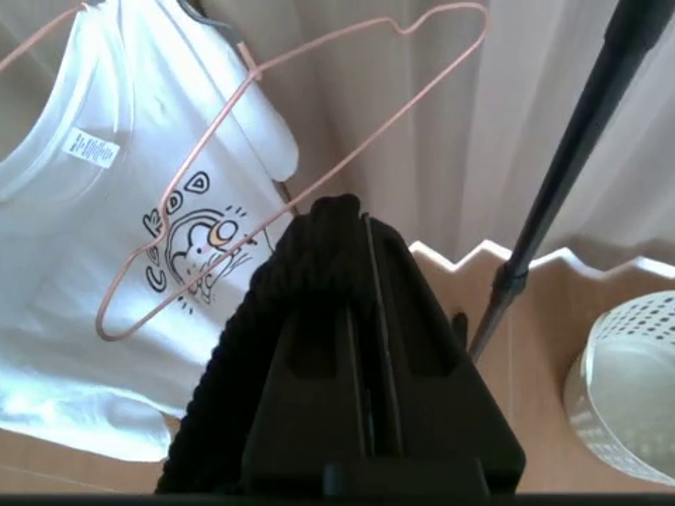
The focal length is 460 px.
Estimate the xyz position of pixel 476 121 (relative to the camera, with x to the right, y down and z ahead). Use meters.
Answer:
(0.247, -0.234, 0.825)

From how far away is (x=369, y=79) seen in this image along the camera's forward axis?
77.0cm

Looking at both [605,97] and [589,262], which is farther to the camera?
[589,262]

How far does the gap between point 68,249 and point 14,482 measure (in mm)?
1199

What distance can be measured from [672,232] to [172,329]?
1.097 m

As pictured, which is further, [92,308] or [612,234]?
[612,234]

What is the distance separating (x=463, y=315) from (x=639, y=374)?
434 millimetres

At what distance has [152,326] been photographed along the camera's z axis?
64.3 centimetres

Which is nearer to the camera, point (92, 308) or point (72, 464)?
point (92, 308)

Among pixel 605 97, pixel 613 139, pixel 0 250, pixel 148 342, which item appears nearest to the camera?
pixel 605 97

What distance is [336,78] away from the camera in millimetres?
745

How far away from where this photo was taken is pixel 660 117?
76.4 cm

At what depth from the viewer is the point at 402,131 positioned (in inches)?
36.10

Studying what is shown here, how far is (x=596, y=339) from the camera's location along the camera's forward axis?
104.7 cm

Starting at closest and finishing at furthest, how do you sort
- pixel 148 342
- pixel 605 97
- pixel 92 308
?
pixel 605 97, pixel 92 308, pixel 148 342

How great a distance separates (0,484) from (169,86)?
4.633ft

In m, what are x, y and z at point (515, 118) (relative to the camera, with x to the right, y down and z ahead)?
(0.325, -0.245, 0.847)

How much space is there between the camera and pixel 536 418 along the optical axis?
1165mm

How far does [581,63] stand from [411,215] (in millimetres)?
572

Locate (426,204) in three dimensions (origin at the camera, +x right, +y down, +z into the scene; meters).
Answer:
(0.223, -0.121, 1.151)

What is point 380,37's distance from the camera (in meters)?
0.703

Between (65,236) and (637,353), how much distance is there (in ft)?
4.164

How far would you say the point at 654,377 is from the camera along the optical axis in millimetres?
1141
